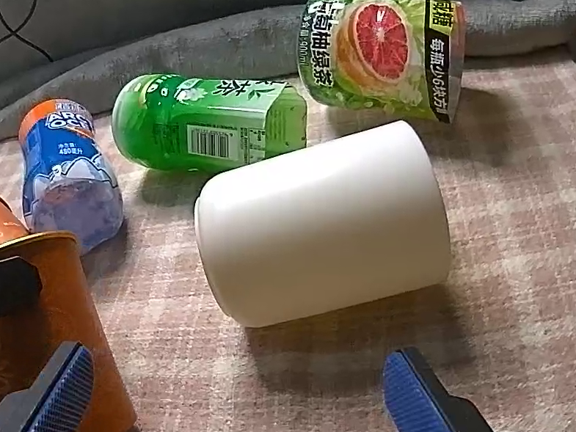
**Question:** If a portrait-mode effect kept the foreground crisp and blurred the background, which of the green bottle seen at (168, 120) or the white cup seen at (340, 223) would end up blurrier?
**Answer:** the green bottle

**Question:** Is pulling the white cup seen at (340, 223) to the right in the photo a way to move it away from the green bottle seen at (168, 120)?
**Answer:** yes

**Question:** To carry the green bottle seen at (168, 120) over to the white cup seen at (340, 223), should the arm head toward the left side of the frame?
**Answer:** no

